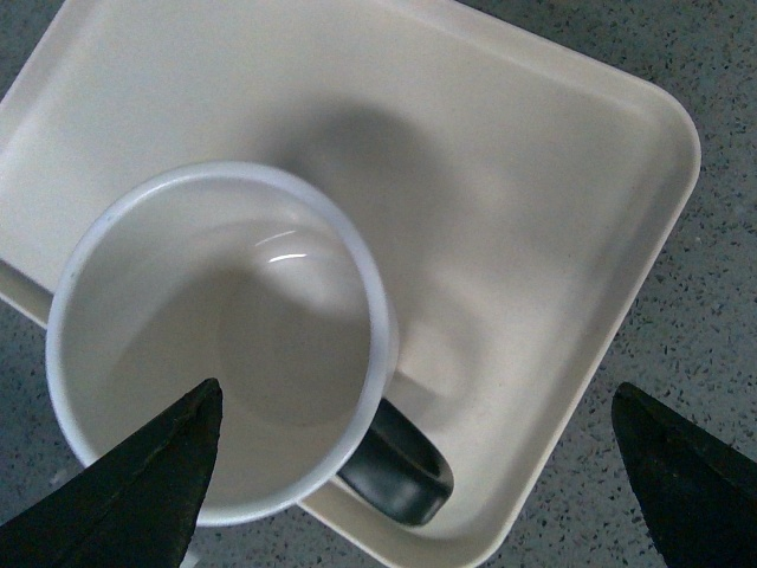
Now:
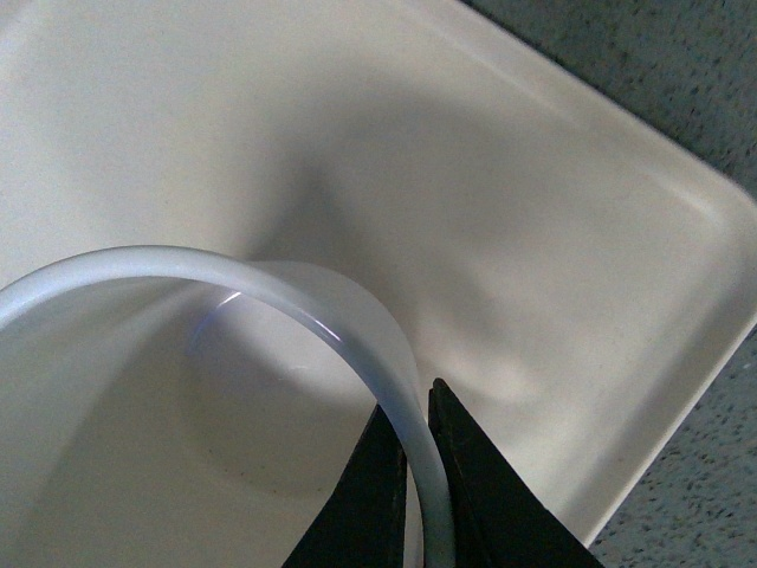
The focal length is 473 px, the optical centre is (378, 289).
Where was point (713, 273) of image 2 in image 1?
[654, 165]
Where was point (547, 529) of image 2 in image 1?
on the gripper
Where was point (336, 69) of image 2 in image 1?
[317, 51]
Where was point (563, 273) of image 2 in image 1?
[525, 183]
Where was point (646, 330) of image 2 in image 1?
[604, 220]
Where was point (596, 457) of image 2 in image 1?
[578, 333]
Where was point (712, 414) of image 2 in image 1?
[675, 284]
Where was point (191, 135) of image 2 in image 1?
[205, 118]
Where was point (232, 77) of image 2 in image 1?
[235, 70]
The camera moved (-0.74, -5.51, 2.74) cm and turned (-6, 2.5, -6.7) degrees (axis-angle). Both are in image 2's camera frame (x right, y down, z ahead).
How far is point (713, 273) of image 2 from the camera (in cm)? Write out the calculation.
Match in image 1: (654, 165)
Lens distortion: small
Without the rotation = (654, 165) rotated by (6, -2.5, 6.7) degrees = (650, 147)
Disparity in y = 147 − 273 = -126 px
Pixels from centre = 147 − 289 = -142 px
Depth = (focal length × move down − pixels from centre × move ahead) / disparity = (473 × (-5.51) − (-142) × 2.74) / (-126) = (-2606.23 − (-389.08)) / (-126) = -2217.15 / (-126) = 17.6 cm
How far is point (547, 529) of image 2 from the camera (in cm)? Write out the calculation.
Match in image 1: it moves with the camera, so can't triangulate
Depth ≈ 6.1 cm
